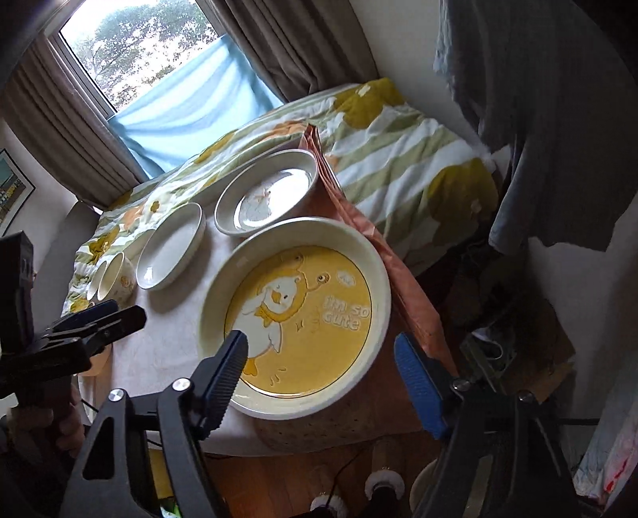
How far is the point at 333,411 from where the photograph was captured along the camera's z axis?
18.8cm

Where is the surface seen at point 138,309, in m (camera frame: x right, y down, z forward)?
(-0.137, 0.029, 0.146)

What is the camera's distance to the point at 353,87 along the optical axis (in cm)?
91.6

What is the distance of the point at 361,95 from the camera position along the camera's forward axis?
64.8 centimetres

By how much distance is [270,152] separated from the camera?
380mm

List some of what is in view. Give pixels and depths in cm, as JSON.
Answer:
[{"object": "yellow duck plate", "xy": [297, 315], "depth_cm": 23.6}, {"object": "plain white plate", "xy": [172, 245], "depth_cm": 42.6}, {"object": "orange cloth", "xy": [399, 279], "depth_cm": 20.3}, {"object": "smaller white duck plate", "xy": [267, 195], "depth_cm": 36.9}, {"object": "floral quilt", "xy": [399, 152], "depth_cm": 57.6}]

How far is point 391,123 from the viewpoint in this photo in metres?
0.619

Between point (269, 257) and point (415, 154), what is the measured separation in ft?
1.626

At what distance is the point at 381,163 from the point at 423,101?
0.563 meters

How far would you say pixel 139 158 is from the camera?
1268 mm

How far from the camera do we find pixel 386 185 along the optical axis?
0.538 metres

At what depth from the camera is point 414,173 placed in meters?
0.521

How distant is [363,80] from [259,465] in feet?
6.345

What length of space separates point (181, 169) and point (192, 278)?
3.708 feet

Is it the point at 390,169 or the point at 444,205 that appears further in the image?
the point at 390,169

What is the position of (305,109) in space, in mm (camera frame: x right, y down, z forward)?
(-65, -718, 913)

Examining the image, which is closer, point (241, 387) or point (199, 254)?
point (241, 387)

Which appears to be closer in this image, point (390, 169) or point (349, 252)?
point (349, 252)
